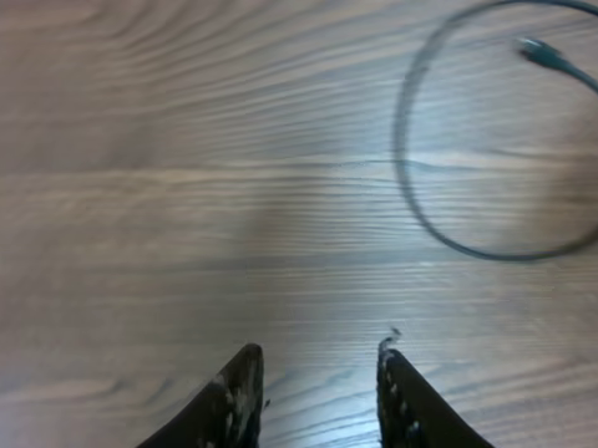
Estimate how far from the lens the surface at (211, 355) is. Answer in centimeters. 31.7
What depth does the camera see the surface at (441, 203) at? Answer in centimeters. 29.5
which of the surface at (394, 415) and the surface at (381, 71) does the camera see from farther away surface at (381, 71)
